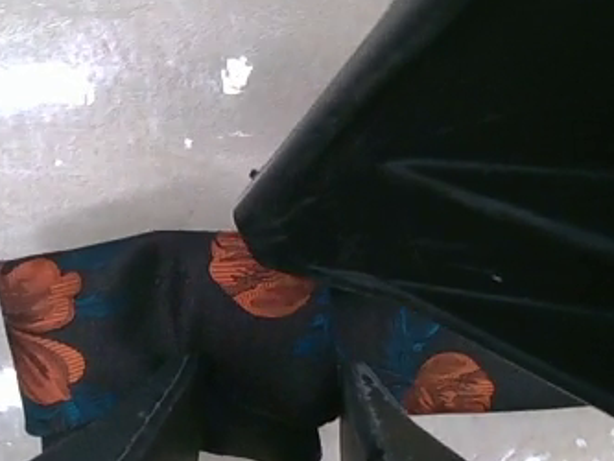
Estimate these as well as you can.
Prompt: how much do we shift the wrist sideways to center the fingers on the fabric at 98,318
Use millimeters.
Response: Close to 33 mm to the left.

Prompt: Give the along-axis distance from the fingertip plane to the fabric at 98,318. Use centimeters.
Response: About 0.6 cm, forward only.

